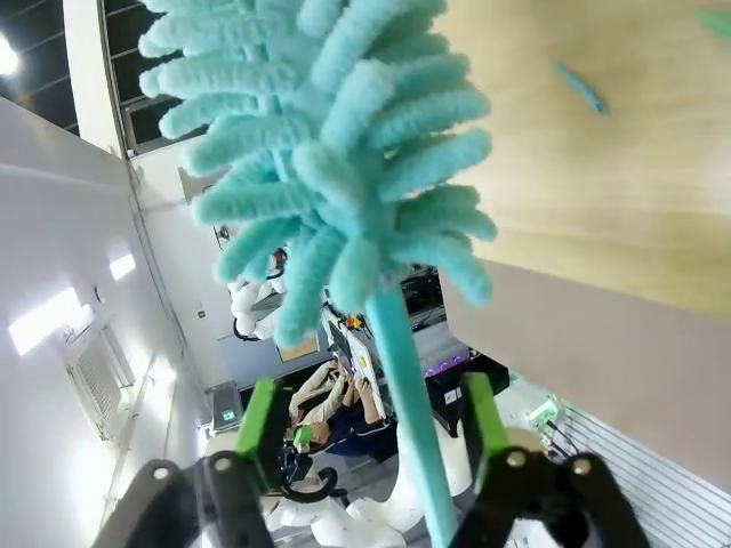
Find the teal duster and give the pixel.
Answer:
(332, 150)

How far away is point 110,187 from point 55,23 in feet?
8.188

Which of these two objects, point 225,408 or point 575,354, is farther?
point 225,408

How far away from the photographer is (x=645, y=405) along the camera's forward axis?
20.75 inches

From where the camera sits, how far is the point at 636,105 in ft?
0.398

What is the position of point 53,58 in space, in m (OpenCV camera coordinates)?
(-3.983, -2.884, 3.576)

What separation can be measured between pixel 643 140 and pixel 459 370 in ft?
8.555

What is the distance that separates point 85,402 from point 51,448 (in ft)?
2.103

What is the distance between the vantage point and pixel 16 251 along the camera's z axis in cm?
215.6

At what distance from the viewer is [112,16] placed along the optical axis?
387.8 centimetres

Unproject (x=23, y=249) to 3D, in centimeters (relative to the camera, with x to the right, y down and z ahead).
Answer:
(-249.2, -25.2, 226.0)

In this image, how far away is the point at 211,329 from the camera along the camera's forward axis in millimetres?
6069

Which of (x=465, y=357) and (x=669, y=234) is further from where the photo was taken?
(x=465, y=357)

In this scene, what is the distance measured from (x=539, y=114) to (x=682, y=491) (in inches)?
34.94

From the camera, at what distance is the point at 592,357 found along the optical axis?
62.9 cm

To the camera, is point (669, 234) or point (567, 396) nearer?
point (669, 234)

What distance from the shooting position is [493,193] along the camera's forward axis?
0.746 feet

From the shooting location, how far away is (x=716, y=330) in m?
0.380
